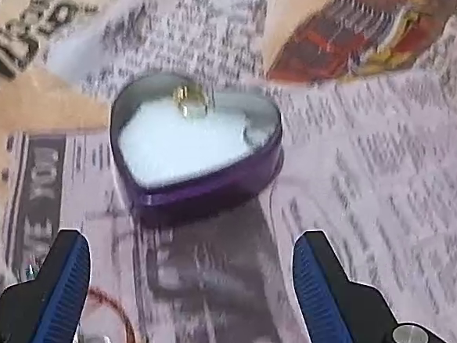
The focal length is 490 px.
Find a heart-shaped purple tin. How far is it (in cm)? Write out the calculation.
Location: (194, 153)
Edge pixels: (112, 154), (282, 135)
Size in pixels = √((282 − 112)² + (154 − 135)²) = 171 px
Actual size ≈ 9.3 cm
Depth = focal length × actual size ÷ size in pixels = 490 × 9.3 ÷ 171 = 26.6 cm
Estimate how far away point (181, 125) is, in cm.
28.9
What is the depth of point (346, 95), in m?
0.322
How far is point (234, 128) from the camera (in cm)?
28.7
